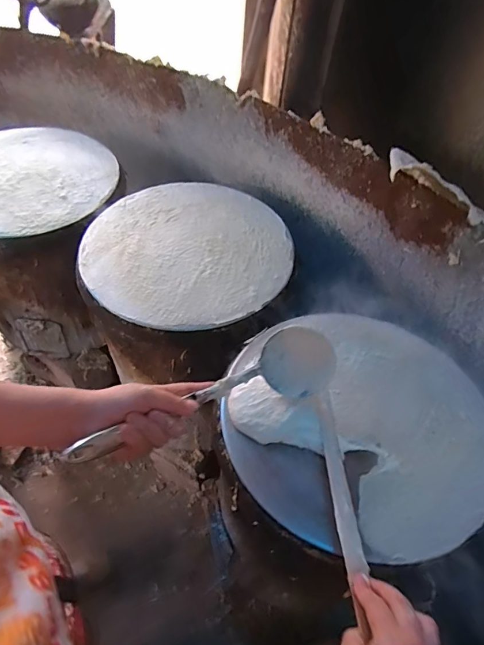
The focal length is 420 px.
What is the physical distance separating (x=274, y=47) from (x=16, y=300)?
77.6cm

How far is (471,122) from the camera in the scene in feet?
3.66

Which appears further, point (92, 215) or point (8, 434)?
point (92, 215)

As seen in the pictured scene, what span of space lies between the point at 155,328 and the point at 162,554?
35.60 inches

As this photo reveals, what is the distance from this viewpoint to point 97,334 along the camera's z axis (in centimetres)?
108.8

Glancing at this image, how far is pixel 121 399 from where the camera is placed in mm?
405

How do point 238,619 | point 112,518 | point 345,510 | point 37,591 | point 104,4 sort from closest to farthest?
point 37,591 < point 345,510 < point 238,619 < point 112,518 < point 104,4

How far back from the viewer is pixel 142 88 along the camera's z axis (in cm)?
98.5

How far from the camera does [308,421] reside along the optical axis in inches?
21.22

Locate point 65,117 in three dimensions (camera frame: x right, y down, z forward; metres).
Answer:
(-0.478, -0.549, 1.183)

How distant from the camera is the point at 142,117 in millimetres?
1071

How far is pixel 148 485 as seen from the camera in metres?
1.34

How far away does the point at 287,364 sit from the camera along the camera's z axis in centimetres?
54.9

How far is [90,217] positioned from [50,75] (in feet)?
1.78

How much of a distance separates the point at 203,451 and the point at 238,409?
53.2cm

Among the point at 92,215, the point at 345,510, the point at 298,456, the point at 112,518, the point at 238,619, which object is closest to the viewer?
the point at 345,510

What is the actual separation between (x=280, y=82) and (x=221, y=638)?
4.631ft

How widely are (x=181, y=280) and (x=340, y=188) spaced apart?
1.166ft

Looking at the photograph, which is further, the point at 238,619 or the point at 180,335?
the point at 238,619

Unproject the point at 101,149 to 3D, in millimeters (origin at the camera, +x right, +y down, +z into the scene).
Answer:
(-307, -373, 950)

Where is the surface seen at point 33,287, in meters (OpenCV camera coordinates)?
(-0.447, -0.072, 0.891)

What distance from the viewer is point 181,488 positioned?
1.33 m

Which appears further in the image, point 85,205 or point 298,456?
point 85,205
